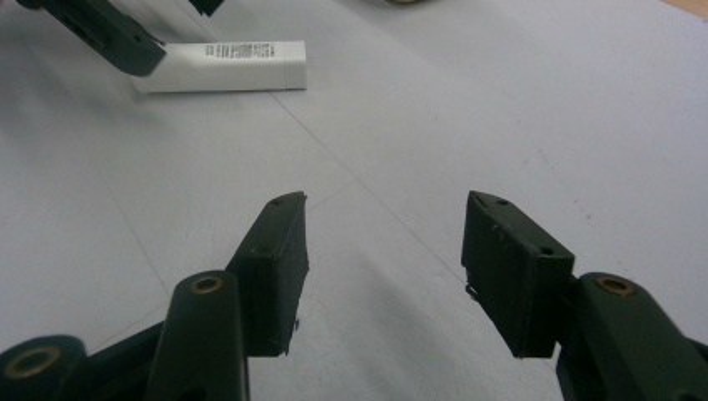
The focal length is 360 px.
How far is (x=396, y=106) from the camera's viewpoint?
20.1cm

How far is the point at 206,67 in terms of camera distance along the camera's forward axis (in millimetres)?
184

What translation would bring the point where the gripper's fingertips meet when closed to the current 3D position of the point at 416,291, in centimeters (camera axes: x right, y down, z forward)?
(1.6, 3.0, 3.1)

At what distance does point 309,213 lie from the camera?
161 mm

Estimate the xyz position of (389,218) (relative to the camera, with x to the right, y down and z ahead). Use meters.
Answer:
(0.016, 0.008, 0.161)

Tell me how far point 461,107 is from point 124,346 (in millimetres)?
189

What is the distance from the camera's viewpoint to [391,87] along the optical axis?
0.209 meters

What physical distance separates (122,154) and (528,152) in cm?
20.2

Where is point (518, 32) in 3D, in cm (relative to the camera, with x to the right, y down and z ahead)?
(11.3, -11.4, 24.6)

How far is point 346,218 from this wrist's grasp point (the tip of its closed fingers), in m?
0.049

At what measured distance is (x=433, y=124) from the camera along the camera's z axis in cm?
19.4

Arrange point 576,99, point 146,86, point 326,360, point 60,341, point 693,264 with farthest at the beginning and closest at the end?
point 576,99
point 146,86
point 693,264
point 326,360
point 60,341

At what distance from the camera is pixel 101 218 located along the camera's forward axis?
15.5cm

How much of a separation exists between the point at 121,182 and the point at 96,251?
0.034m

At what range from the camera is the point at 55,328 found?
130 mm

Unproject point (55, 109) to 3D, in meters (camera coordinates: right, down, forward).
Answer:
(-0.155, -0.047, 0.188)

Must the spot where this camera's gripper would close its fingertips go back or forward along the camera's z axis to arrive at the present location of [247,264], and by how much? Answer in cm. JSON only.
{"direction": "back", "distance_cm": 4.2}

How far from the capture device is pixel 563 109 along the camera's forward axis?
20.6 cm

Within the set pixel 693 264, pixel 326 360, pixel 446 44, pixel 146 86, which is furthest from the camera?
pixel 446 44

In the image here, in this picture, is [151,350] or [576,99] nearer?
[151,350]

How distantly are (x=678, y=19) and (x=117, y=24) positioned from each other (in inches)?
14.19

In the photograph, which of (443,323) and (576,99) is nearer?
(443,323)

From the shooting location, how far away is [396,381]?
0.125 meters

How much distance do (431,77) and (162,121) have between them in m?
0.151

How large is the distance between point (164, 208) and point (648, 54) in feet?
1.011

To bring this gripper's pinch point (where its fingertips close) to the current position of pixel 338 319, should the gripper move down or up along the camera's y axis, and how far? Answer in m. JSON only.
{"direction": "down", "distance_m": 0.038}

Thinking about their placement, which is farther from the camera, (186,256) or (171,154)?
(171,154)
